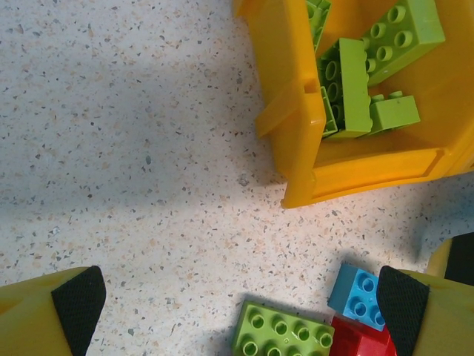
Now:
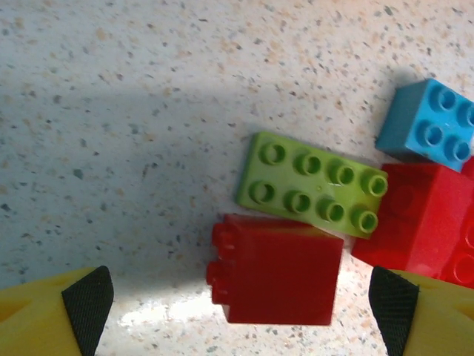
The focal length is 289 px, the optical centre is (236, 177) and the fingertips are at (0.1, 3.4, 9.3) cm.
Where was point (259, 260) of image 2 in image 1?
out of view
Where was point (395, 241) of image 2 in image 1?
out of view
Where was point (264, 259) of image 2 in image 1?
out of view
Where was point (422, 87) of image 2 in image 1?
[354, 273]
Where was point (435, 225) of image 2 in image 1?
out of view
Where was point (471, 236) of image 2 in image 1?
out of view
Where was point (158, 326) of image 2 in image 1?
out of view
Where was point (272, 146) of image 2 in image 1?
[255, 315]
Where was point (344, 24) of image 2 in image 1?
[305, 224]
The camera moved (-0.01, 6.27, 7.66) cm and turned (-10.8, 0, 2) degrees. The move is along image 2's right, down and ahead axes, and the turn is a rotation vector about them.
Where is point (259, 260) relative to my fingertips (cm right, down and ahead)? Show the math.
In image 1: out of view, so can't triangulate
Depth by eye ≈ 9.3 cm
Right of the camera = (x - centre x) * depth / focal length = (259 - 236) * 9.3 / 289 = 0.7 cm
Down from the camera = (y - centre y) * depth / focal length = (260 - 177) * 9.3 / 289 = 2.7 cm
Offset = (right, down, depth) - fingertips = (0.7, 2.7, 9.3) - (0.1, 3.4, 9.3) = (0.6, -0.7, 0.0) cm
If I closed now, would that point be between the fingertips? yes
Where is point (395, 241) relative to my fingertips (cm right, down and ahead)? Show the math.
In image 1: out of view, so can't triangulate
Depth by eye ≈ 11.7 cm
Right of the camera = (x - centre x) * depth / focal length = (395 - 236) * 11.7 / 289 = 6.4 cm
Down from the camera = (y - centre y) * depth / focal length = (241 - 177) * 11.7 / 289 = 2.6 cm
Offset = (right, down, depth) - fingertips = (6.4, 2.6, 11.7) - (0.1, 3.4, 9.3) = (6.3, -0.8, 2.4) cm
If I closed now, would that point be between the fingertips? no
